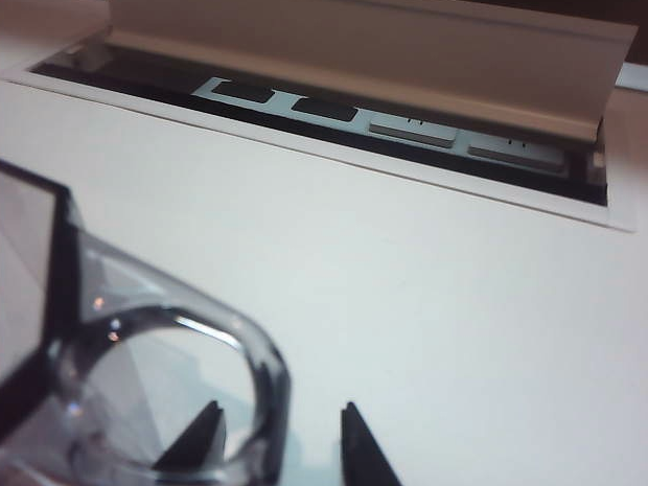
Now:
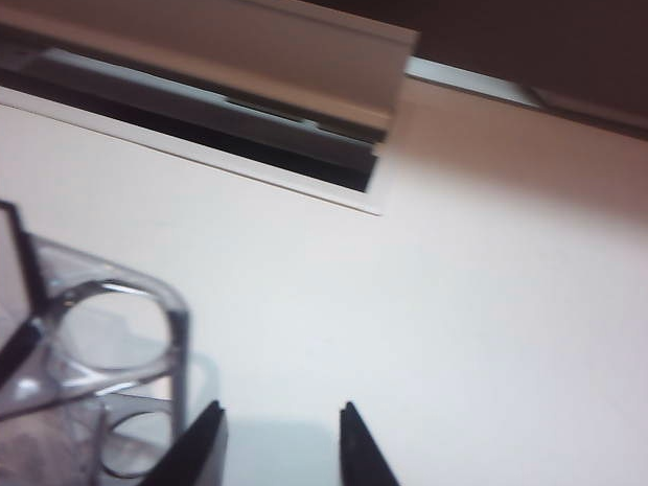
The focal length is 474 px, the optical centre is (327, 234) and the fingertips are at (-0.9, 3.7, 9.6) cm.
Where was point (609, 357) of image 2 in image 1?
out of view
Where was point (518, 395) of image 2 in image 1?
out of view
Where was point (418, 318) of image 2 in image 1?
out of view
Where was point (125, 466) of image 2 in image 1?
out of view
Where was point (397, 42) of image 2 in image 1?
[612, 40]
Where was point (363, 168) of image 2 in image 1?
[592, 180]
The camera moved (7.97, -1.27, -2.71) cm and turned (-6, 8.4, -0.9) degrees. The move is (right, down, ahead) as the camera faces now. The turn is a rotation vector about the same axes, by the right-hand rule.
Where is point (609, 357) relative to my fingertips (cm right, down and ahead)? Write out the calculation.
Match in image 1: out of view, so can't triangulate
Depth ≈ 22.5 cm
Right of the camera = (x - centre x) × depth / focal length = (609 - 327) × 22.5 / 474 = 13.4 cm
Down from the camera = (y - centre y) × depth / focal length = (357 - 234) × 22.5 / 474 = 5.8 cm
Offset = (right, down, depth) - fingertips = (13.4, 5.8, 22.5) - (-0.9, 3.7, 9.6) = (14.3, 2.1, 12.9) cm
Between the fingers? no
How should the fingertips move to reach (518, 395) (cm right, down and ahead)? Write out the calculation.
Match in image 1: out of view, so can't triangulate
Depth ≈ 20.6 cm
Right of the camera = (x - centre x) × depth / focal length = (518 - 327) × 20.6 / 474 = 8.3 cm
Down from the camera = (y - centre y) × depth / focal length = (395 - 234) × 20.6 / 474 = 7.0 cm
Offset = (right, down, depth) - fingertips = (8.3, 7.0, 20.6) - (-0.9, 3.7, 9.6) = (9.2, 3.3, 11.0) cm
Between the fingers? no
